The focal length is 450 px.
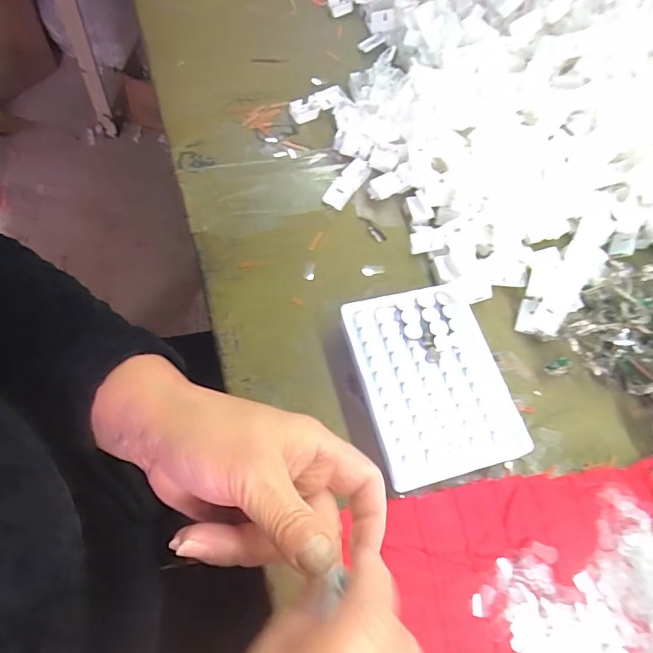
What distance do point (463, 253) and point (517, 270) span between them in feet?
0.153

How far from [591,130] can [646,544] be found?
13.85 inches

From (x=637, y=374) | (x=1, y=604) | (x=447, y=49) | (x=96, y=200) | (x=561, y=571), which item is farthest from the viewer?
(x=96, y=200)

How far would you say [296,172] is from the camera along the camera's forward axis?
16.40 inches

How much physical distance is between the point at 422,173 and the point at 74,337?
0.304 metres

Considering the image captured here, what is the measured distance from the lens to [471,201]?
15.18 inches

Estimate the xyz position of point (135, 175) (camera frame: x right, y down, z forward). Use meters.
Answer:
(-0.551, -0.437, 1.308)

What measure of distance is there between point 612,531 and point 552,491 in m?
0.045

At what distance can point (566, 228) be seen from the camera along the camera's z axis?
41.0 cm

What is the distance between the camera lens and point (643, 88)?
41.6cm

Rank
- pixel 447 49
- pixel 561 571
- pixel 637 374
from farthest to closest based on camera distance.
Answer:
1. pixel 447 49
2. pixel 637 374
3. pixel 561 571

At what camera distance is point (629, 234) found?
1.340 ft

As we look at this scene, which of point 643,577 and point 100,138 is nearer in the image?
point 643,577

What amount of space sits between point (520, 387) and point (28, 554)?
31.8 cm

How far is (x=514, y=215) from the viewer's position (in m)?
0.392

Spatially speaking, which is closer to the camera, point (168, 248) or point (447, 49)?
point (447, 49)

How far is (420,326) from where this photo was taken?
0.325 meters

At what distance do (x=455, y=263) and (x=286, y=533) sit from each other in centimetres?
26.5

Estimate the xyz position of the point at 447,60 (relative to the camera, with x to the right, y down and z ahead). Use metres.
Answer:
(0.112, -0.246, 0.420)

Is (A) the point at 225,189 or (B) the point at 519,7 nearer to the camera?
(A) the point at 225,189

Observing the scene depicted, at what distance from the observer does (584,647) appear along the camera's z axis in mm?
267

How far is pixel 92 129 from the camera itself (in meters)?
1.290

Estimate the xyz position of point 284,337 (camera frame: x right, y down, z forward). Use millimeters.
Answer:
(-32, 8, 345)
